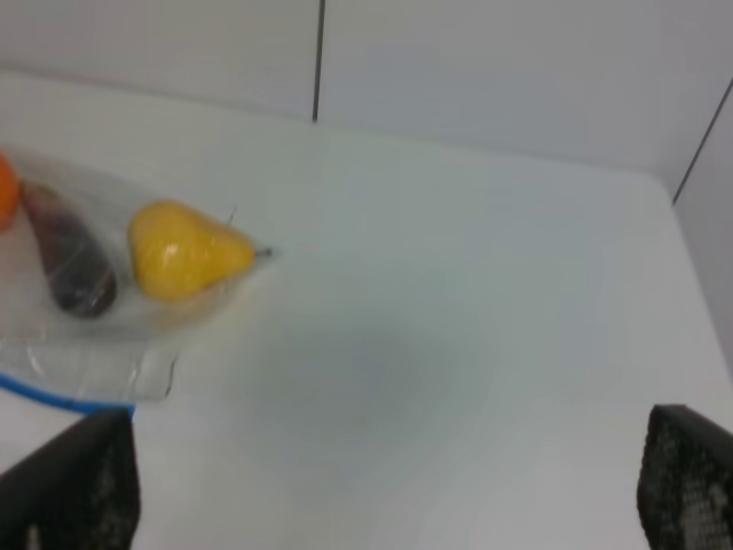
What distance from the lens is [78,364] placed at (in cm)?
49.1

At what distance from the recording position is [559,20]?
2.084 feet

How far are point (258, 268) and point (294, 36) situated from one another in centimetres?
25.5

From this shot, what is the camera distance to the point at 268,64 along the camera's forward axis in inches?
27.91

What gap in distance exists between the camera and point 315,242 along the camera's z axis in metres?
0.607

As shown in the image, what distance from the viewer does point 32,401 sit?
1.530 ft

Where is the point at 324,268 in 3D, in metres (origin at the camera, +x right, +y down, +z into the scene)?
(-0.033, -0.009, 0.584)

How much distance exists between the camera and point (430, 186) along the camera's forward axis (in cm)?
68.4

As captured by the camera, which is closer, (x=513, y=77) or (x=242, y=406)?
(x=242, y=406)

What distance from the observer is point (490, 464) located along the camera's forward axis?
460 mm

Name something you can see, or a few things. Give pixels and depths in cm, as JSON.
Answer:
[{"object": "pear", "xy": [184, 248], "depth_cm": 51.3}]

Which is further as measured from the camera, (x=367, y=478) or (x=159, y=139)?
(x=159, y=139)

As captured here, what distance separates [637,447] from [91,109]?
60.8cm

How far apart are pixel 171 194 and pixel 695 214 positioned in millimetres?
519

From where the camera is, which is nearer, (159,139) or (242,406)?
(242,406)

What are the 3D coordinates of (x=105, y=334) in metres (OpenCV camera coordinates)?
(-0.190, 0.040, 0.512)

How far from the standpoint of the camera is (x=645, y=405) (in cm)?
50.9

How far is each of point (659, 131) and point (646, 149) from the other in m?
0.023
